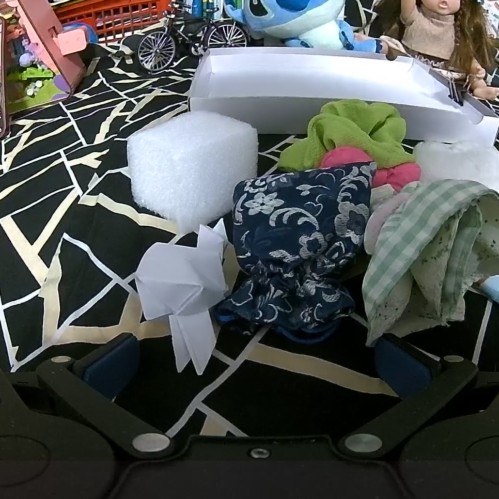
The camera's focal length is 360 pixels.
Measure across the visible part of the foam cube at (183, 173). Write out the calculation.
Physical size: about 8.2 cm
Edges: (132, 193), (258, 146)
Size in the image = sqrt((258 - 132)^2 + (193 - 146)^2) = 134 px
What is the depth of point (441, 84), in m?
0.39
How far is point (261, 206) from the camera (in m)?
0.17
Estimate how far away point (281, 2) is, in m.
0.39
